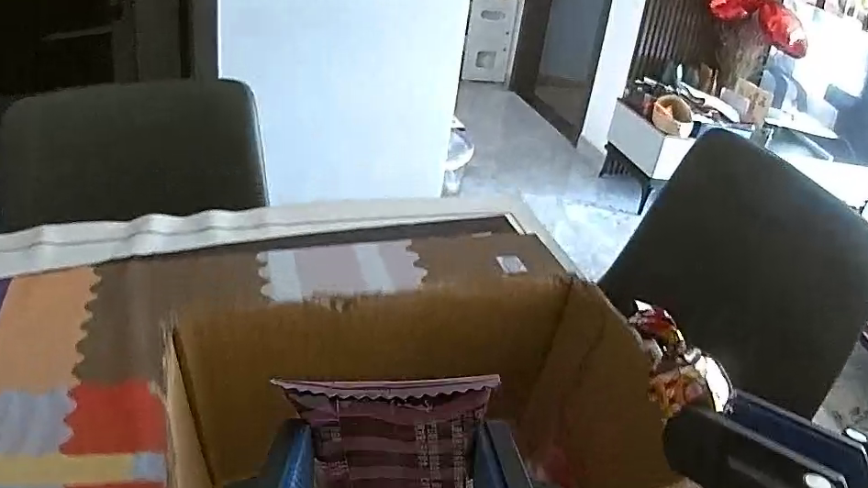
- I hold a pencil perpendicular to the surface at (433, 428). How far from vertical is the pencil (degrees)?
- Roughly 69 degrees.
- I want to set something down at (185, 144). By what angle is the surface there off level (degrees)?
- Roughly 64 degrees.
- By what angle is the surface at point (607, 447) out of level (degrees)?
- Roughly 88 degrees.
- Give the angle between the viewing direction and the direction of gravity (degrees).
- Roughly 58 degrees.
